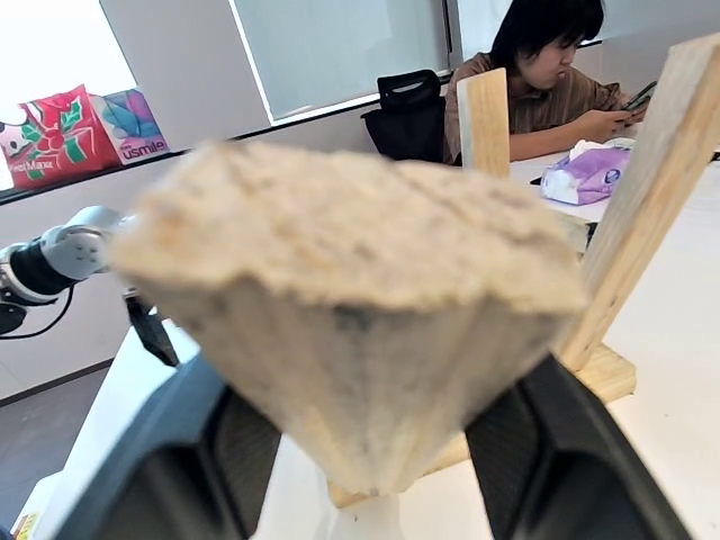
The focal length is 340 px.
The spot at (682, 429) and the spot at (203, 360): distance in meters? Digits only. 0.306
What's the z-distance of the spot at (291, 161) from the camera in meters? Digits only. 0.057
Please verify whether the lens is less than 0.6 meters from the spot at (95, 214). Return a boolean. true
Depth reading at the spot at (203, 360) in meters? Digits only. 0.067
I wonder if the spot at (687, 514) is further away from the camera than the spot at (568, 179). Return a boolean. false
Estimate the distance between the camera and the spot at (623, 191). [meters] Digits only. 0.182
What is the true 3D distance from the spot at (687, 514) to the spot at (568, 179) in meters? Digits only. 0.552
